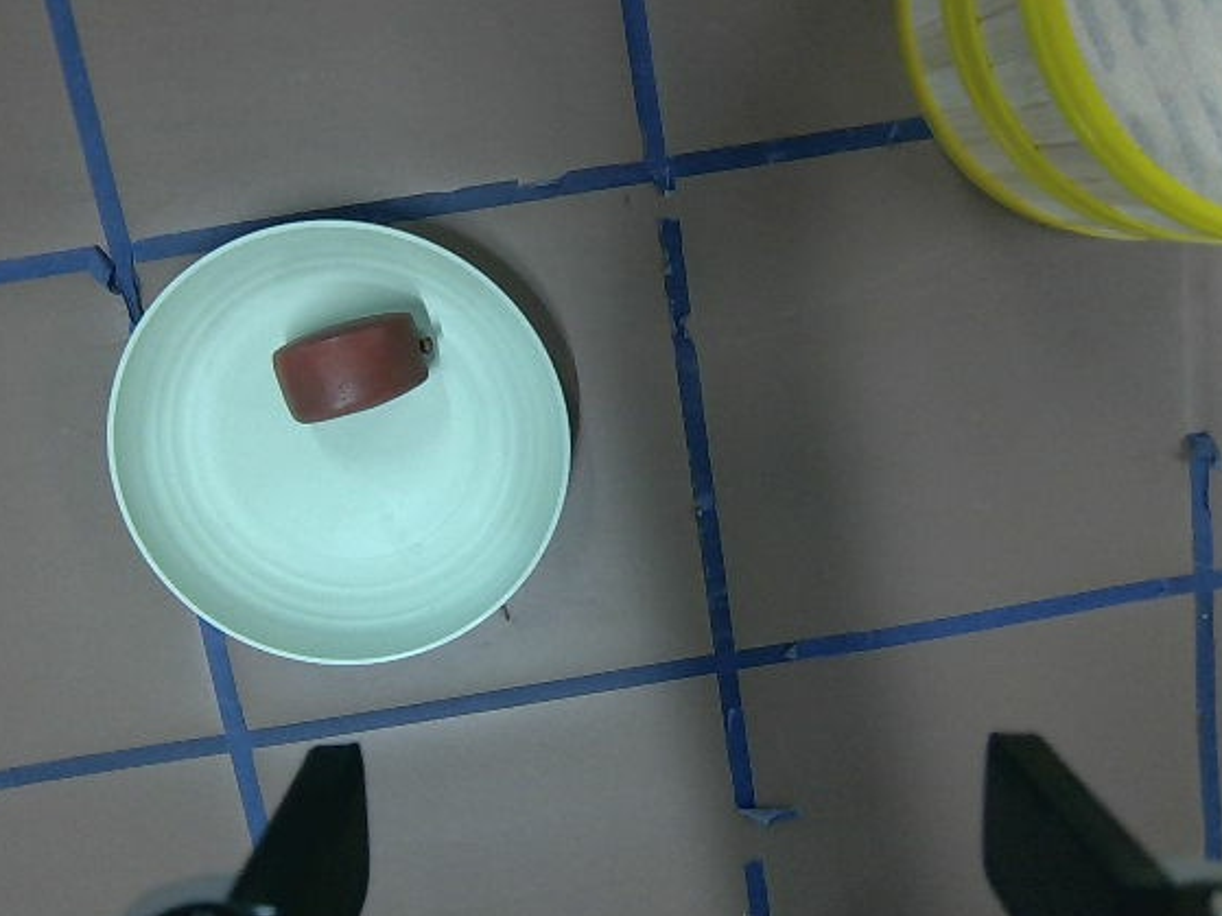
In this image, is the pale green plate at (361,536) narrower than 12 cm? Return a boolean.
false
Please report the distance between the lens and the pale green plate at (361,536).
0.475 m
